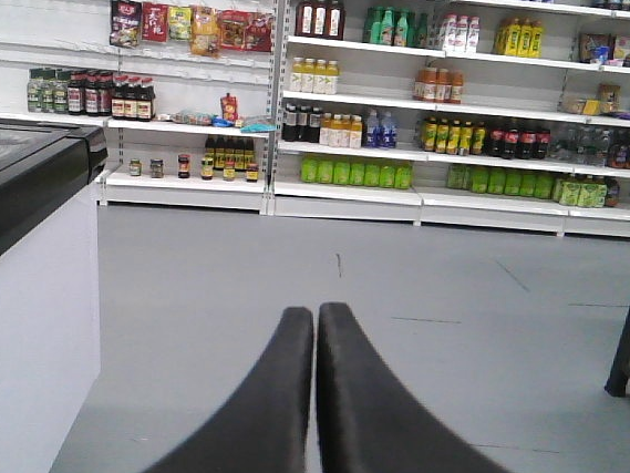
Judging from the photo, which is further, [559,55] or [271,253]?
[559,55]

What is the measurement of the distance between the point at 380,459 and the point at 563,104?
3770 millimetres

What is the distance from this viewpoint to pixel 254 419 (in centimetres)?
7.6

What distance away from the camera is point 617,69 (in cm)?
304.1

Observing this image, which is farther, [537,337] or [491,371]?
[537,337]

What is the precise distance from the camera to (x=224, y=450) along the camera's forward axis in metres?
0.068

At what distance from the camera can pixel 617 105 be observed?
338.2cm

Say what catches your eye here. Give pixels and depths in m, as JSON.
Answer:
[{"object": "shelving", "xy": [344, 193], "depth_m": 3.197}]

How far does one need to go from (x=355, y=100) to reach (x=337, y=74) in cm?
17.6

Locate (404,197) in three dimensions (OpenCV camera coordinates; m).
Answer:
(0.533, -0.230, 3.242)

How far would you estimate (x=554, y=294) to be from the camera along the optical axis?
2501 millimetres

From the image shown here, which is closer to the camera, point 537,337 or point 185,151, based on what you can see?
point 537,337

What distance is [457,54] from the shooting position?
9.803 ft

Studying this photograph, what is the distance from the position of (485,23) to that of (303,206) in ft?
5.021

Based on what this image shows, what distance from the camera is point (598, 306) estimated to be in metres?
2.428

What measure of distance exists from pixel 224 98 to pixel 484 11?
161.8 cm

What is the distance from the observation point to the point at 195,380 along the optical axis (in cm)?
164.6

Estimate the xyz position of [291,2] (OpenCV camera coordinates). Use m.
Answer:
(-0.133, -1.334, 3.065)
